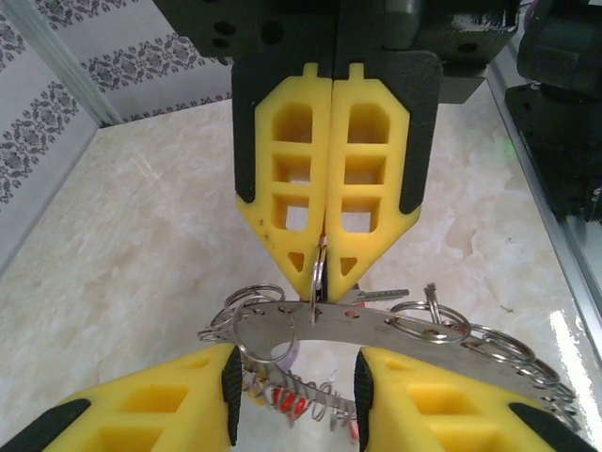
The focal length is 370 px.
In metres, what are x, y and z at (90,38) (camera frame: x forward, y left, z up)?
(0.687, 0.383, 0.358)

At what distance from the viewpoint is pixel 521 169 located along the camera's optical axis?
1.259 ft

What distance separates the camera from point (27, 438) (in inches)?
2.15

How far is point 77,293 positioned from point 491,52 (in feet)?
1.684

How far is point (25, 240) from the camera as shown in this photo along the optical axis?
0.592 m

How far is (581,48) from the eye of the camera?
0.286 m

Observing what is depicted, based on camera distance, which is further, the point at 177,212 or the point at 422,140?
the point at 177,212

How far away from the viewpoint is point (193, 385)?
0.071 metres

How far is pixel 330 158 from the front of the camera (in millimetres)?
101

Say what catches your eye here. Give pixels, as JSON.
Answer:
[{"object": "small split ring", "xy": [318, 280]}, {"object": "keyring", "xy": [376, 325]}]

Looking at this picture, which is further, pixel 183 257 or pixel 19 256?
pixel 19 256

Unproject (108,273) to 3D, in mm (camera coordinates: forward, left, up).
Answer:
(478, 242, -58)

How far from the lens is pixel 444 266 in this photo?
1.128 feet

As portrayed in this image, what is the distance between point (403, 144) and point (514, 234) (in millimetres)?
302

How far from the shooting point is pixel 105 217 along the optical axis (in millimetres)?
558

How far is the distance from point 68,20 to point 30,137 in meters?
0.223

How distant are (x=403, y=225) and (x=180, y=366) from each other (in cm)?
6.8
